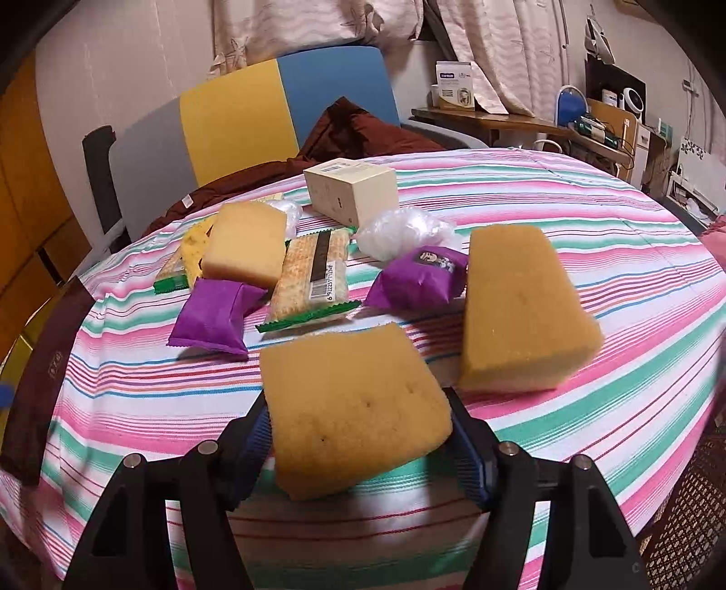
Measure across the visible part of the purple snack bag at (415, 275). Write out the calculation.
Physical size ≈ 3.6 cm
Edges: (414, 310), (416, 249)
Size in pixels = sqrt((416 - 414)^2 + (310 - 249)^2) = 61 px
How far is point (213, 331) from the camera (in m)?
0.152
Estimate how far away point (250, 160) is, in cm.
78.4
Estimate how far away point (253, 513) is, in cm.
9.3
